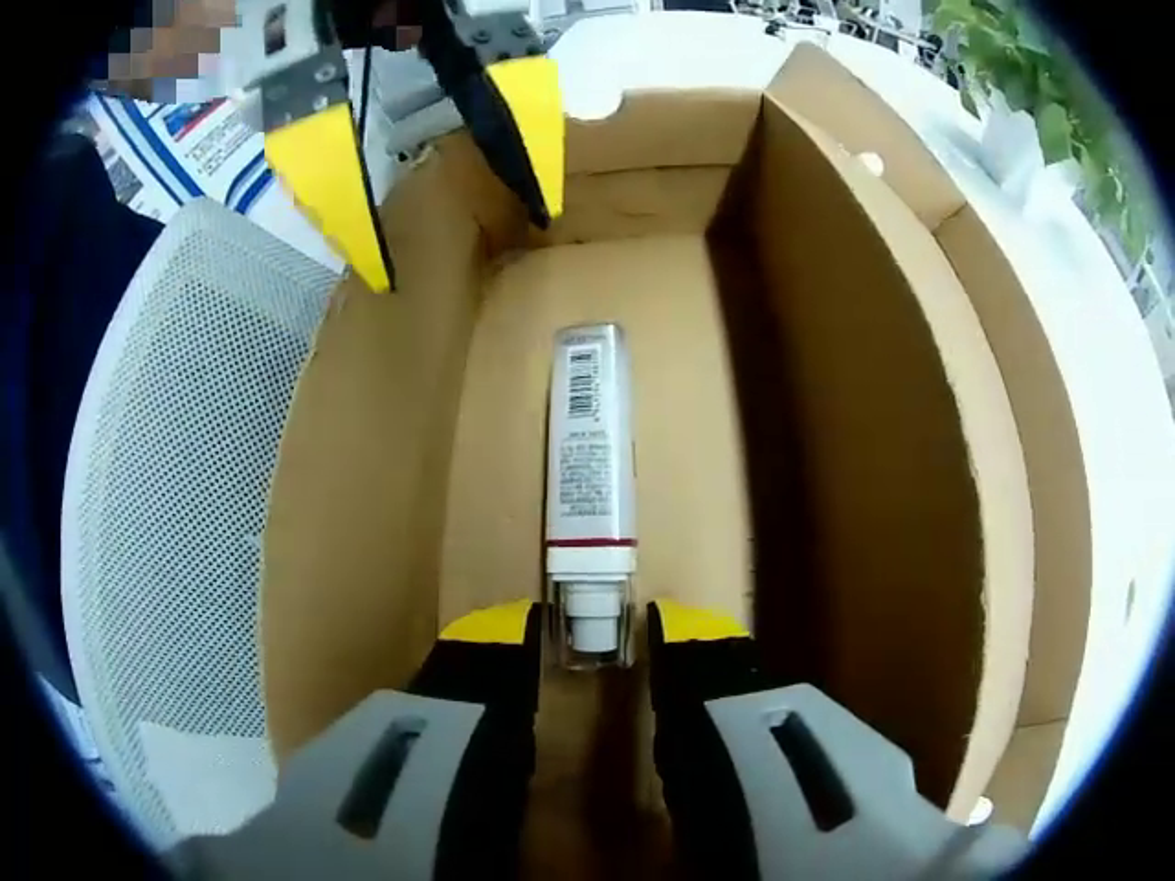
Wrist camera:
**Question:** Seen from the wrist camera, is moving the box at <850, 413> toward the small white tube a move to the right or to the left?
**Answer:** left

**Question:** Is the small white tube thinner than 40 mm across?
**Answer:** yes

